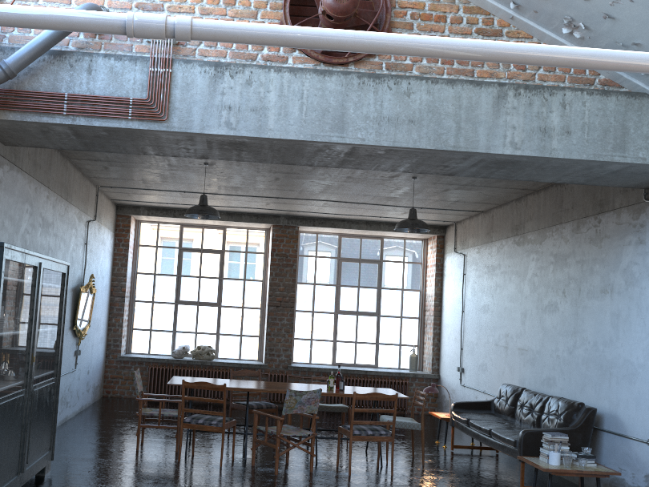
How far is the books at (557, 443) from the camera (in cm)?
767.6
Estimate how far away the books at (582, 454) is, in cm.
762.0
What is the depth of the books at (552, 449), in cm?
767.1
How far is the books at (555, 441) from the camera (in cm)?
767.7
